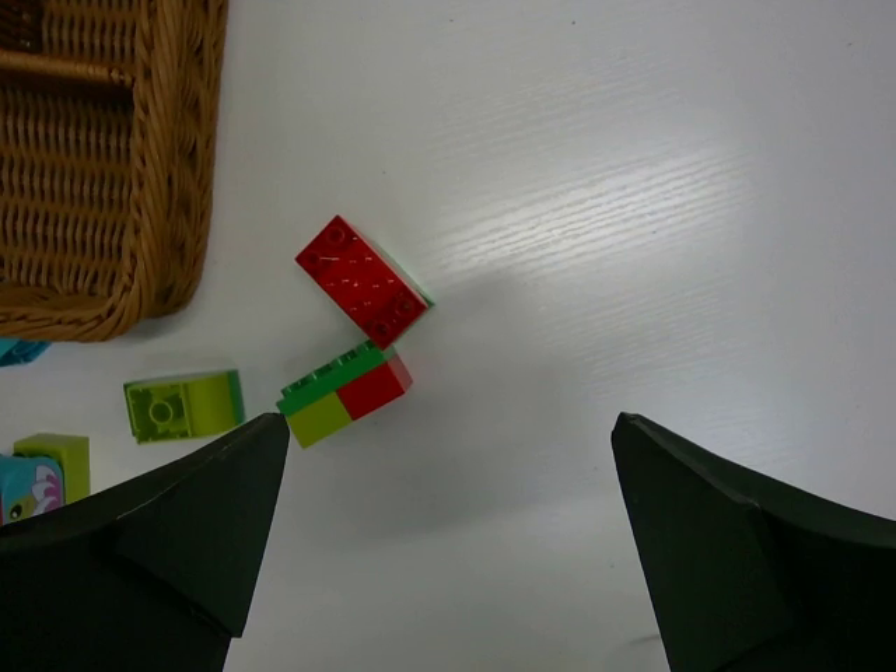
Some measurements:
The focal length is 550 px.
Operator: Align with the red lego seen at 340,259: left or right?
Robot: left
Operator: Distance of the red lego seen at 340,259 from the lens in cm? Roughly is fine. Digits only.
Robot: 27
